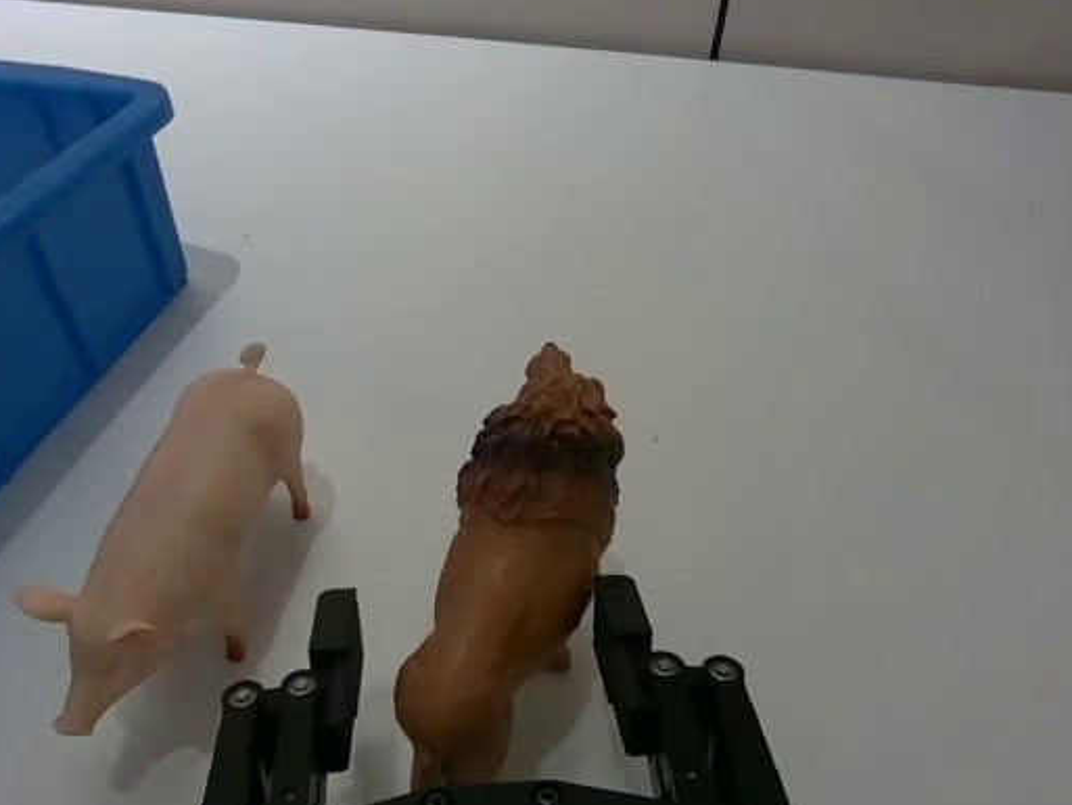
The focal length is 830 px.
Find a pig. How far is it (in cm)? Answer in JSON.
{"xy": [187, 536], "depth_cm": 17.3}
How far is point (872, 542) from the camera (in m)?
0.221
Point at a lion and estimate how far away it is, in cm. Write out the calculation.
Pixel: (510, 567)
Edges: (446, 555), (588, 599)
Apparent size = √((588 - 446)² + (599 - 555)²) = 149 px
Actual size ≈ 3.0 cm
Depth = focal length · actual size / apparent size = 830 · 3.0 / 149 = 16.7 cm
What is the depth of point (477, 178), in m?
0.362
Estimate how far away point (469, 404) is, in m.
0.264
